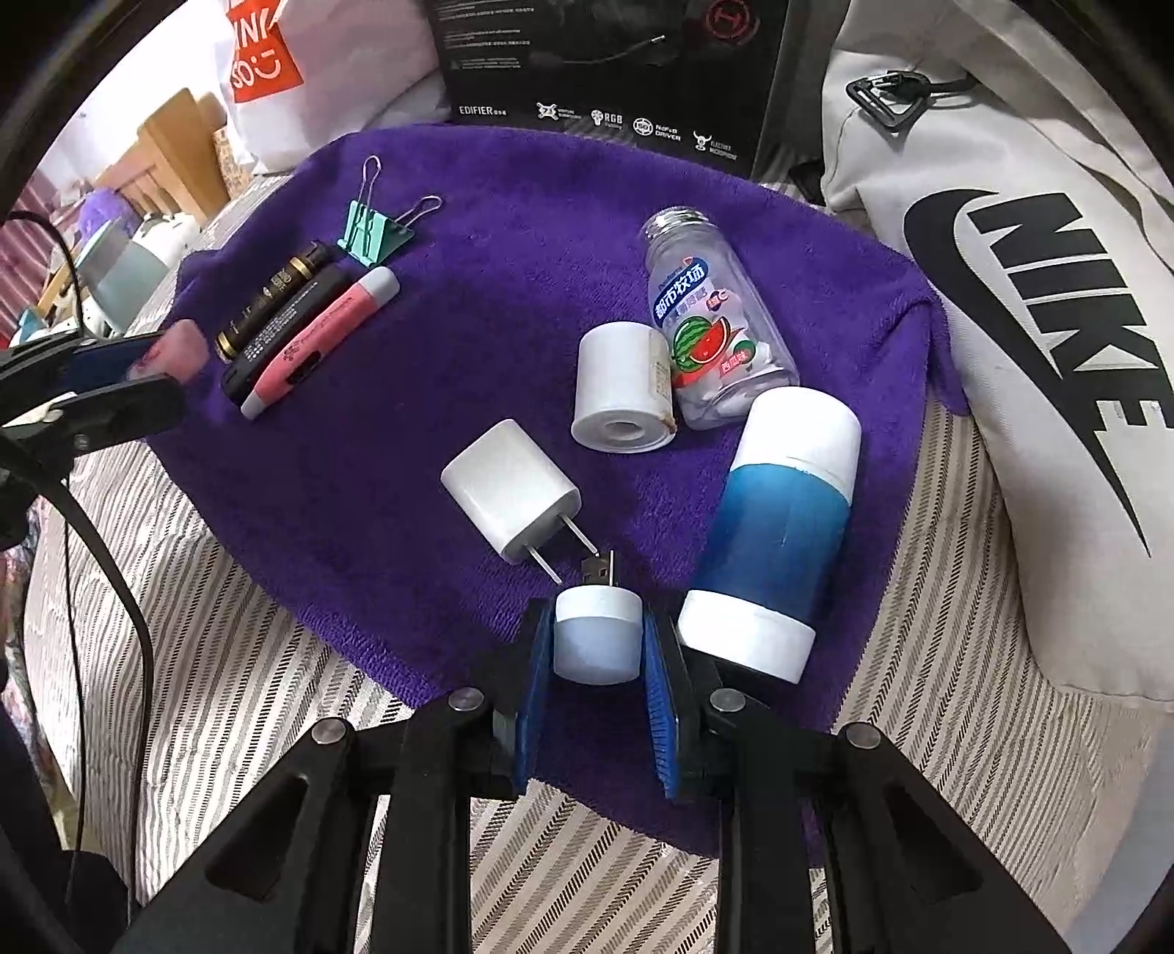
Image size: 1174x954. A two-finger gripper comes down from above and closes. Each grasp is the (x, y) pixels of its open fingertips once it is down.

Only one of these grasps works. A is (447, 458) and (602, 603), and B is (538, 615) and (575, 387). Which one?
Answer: A

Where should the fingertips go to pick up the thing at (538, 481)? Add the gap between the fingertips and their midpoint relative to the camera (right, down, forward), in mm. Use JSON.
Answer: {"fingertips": [[522, 647], [527, 381]], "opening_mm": 84, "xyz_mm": [-22, 1, 134]}

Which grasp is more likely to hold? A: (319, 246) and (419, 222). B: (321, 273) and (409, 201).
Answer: B

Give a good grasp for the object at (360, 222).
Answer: [[344, 221], [404, 253]]

